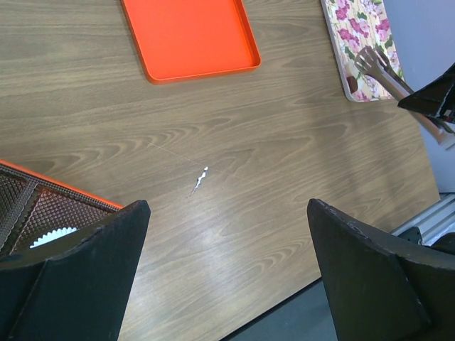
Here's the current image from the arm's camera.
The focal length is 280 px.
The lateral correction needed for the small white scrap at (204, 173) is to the left.
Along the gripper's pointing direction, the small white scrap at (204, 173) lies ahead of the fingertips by 0.183 m.
